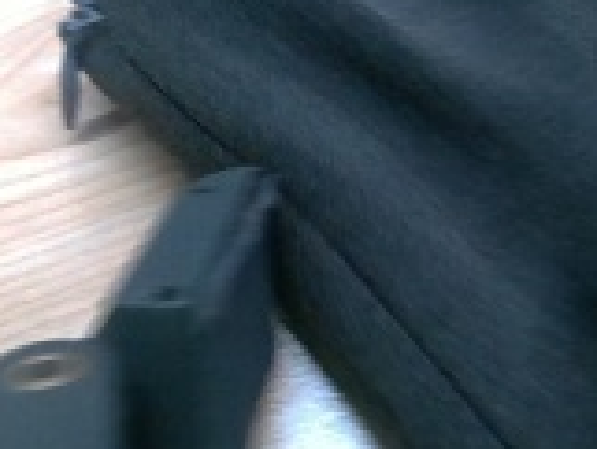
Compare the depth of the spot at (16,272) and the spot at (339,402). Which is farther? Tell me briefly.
The spot at (16,272) is further away.

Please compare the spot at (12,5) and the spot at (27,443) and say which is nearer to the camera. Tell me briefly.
The spot at (27,443) is closer to the camera.

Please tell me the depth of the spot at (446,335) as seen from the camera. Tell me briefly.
The spot at (446,335) sits about 90 mm away.

